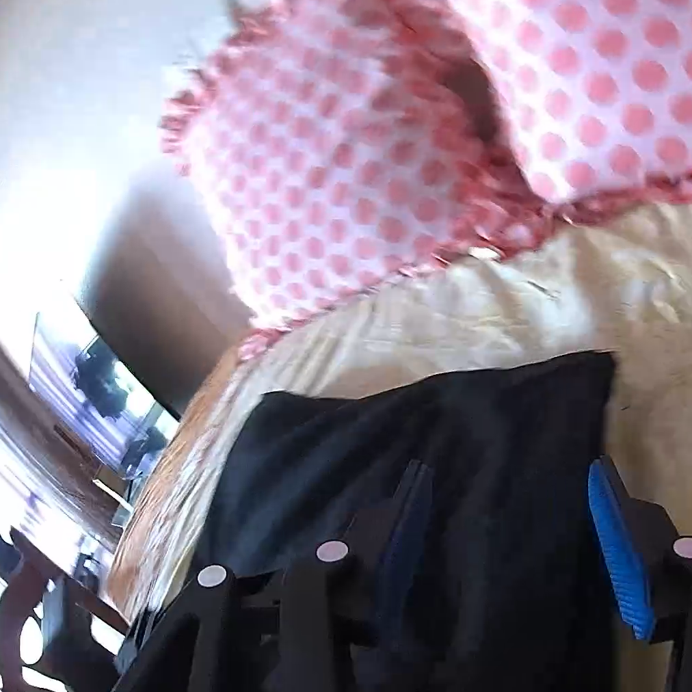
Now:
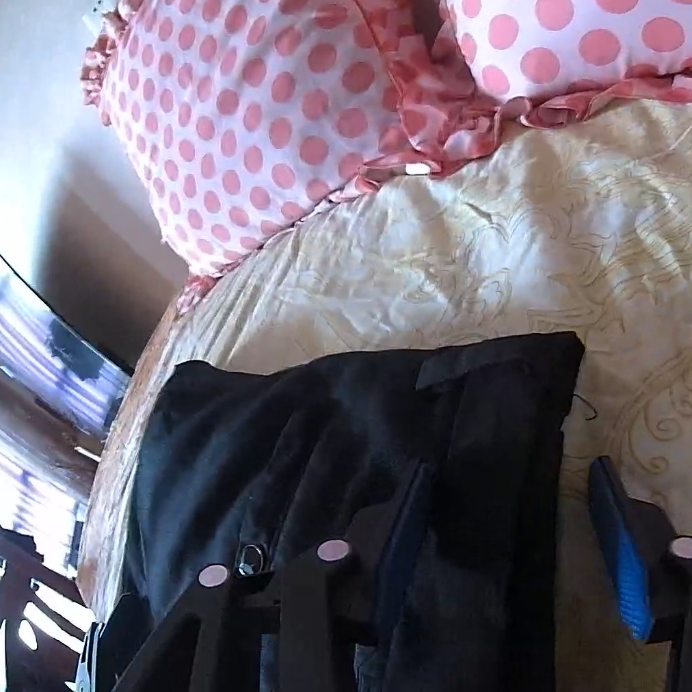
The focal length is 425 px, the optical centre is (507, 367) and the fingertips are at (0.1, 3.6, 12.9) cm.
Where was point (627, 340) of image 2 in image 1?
[644, 367]
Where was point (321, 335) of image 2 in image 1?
[411, 373]
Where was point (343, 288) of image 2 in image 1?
[428, 341]
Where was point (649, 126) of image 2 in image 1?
[661, 223]
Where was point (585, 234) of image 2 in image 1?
[616, 302]
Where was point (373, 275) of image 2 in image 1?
[455, 332]
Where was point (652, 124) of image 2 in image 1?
[663, 222]
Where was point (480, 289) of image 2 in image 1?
[544, 340]
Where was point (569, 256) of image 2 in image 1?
[605, 317]
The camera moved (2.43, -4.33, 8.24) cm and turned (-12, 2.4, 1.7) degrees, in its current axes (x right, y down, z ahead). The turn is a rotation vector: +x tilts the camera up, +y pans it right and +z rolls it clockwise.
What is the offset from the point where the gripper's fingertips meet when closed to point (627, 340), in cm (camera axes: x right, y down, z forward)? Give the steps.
Same point in image 1: (644, 367)
Lens distortion: small
With the camera's turn undone = (644, 367) rotated by (12, -2.4, -1.7) degrees = (626, 273)
Disparity in y = 273 - 340 = -67 px
Pixels from centre = 273 - 367 = -94 px
Depth = (focal length · move down - pixels from centre · move ahead) / disparity = (425 · (-4.33) - (-94) · 8.24) / (-67) = (-1840.25 - (-774.56)) / (-67) = -1065.69 / (-67) = 15.9 cm
Right of the camera ≈ 4.6 cm
Down from the camera ≈ -1.1 cm
Offset = (right, down, depth) - fingertips = (4.6, -1.1, 15.9) - (0.1, 3.6, 12.9) = (4.5, -4.7, 3.0) cm
Between the fingers? no
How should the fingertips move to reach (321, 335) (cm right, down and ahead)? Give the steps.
Same point in image 1: (411, 373)
Lens distortion: too large to triangulate
Depth by eye ≈ 24.5 cm
Right of the camera ≈ -11.6 cm
Down from the camera ≈ -2.0 cm
Offset = (right, down, depth) - fingertips = (-11.6, -2.0, 24.5) - (0.1, 3.6, 12.9) = (-11.7, -5.6, 11.6) cm
Between the fingers? no
